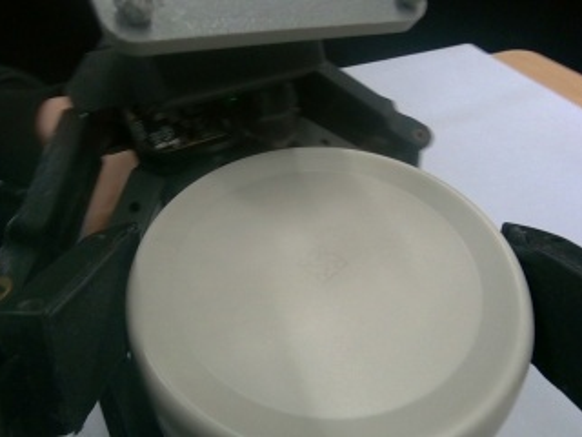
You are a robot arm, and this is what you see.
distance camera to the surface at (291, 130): 132 millimeters
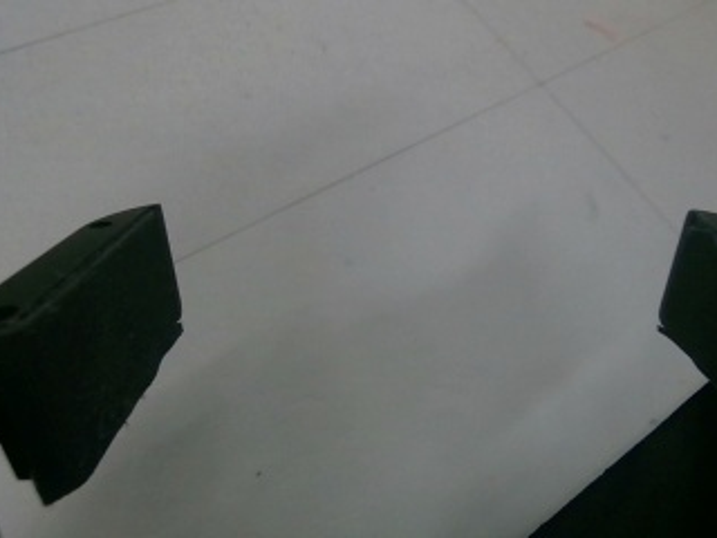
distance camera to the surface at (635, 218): 151 millimeters
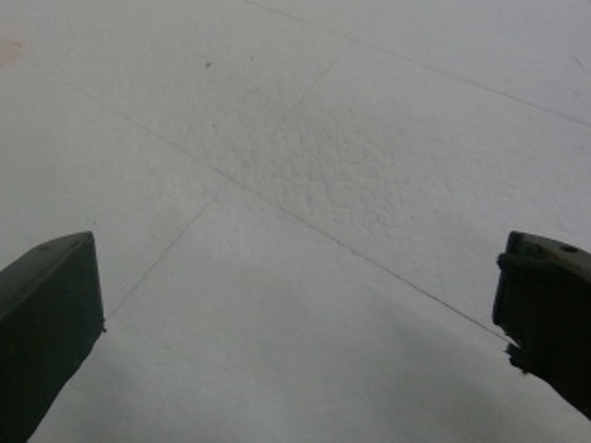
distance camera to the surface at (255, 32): 201 millimeters
